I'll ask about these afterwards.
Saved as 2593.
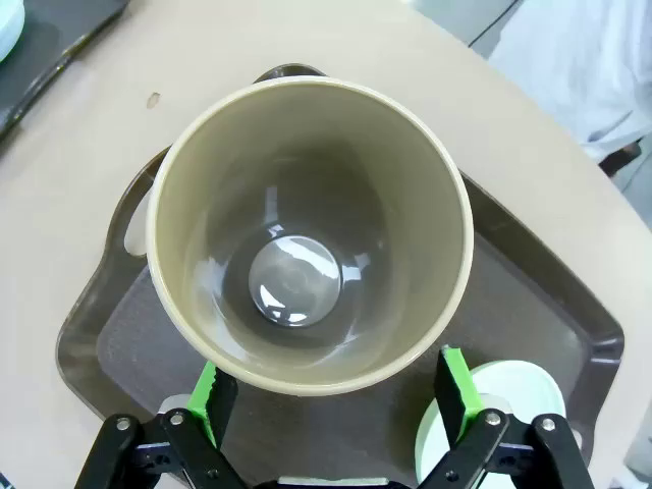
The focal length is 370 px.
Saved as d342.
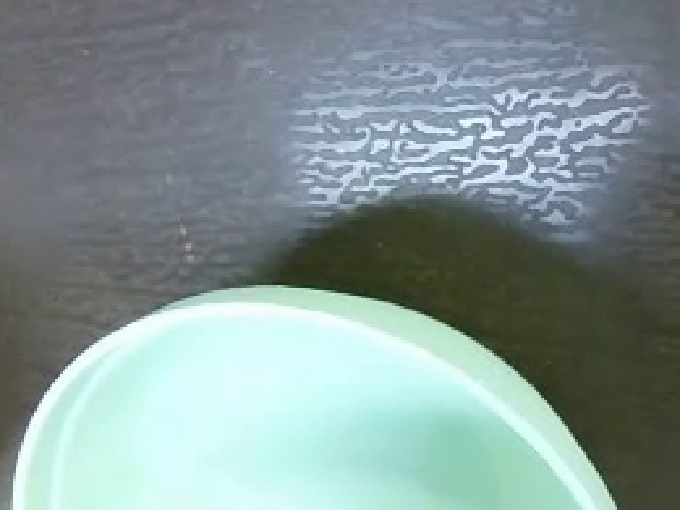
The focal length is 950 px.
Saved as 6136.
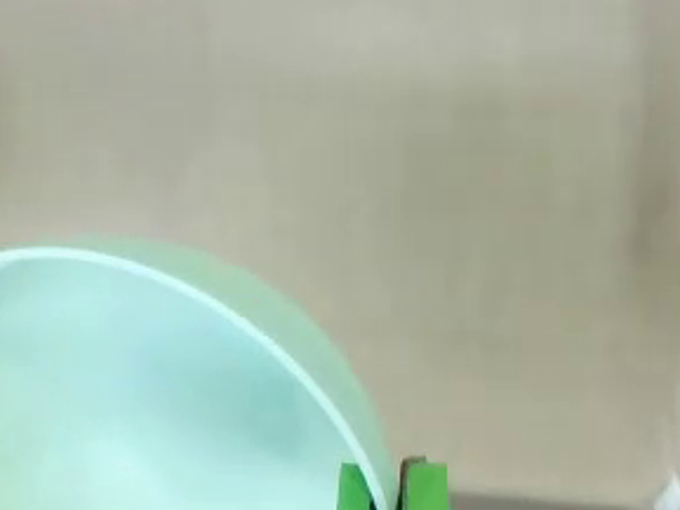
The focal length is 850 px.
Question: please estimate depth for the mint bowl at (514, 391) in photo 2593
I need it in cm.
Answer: About 21.2 cm

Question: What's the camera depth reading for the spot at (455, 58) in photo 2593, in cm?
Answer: About 30.6 cm

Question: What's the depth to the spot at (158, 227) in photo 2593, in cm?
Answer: About 8.8 cm

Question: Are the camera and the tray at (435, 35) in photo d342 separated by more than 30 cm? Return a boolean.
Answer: False

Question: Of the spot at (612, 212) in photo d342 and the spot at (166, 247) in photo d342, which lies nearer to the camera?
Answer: The spot at (612, 212) in photo d342

